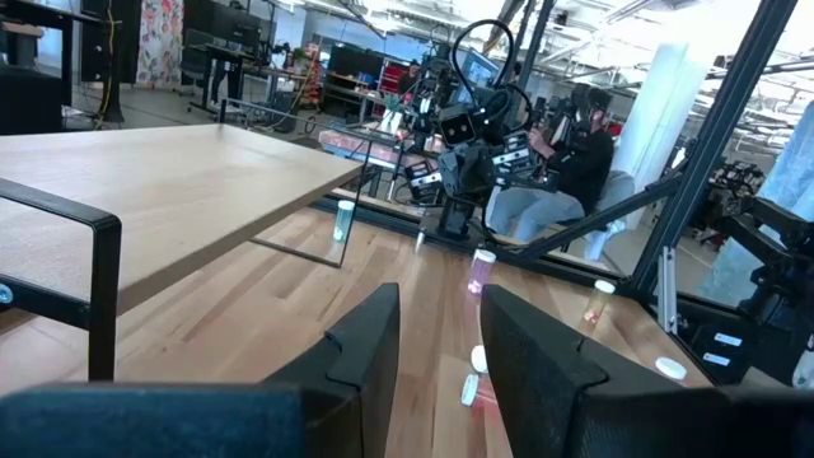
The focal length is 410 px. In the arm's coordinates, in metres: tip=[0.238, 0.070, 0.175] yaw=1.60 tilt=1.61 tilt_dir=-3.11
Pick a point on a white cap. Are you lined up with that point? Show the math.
White cap: pixel (674, 368)
Where the gripper would land if lowered vertically: below the picture
Offset right in the picture ≈ 0.300 m
Offset up in the picture ≈ 0.252 m
Picture right, in the arm's axes = (cos(yaw), sin(yaw)) = (cos(1.60), sin(1.60)) = (-0.029, 1.000)
Picture up, in the arm's axes = (-sin(yaw), cos(yaw)) = (-1.000, -0.029)
Move = offset right × picture right + offset up × picture up = 0.300 × (-0.029, 1.000) + 0.252 × (-1.000, -0.029) = (-0.261, 0.293) m
New position = tip + move = (0.238, 0.070) + (-0.261, 0.293) = (-0.023, 0.363) m
Distance to move = √((-0.261)² + 0.293²) = 0.392 m
Lined up (within 0.02 m)? 0.392 ≥ 0.02, so no
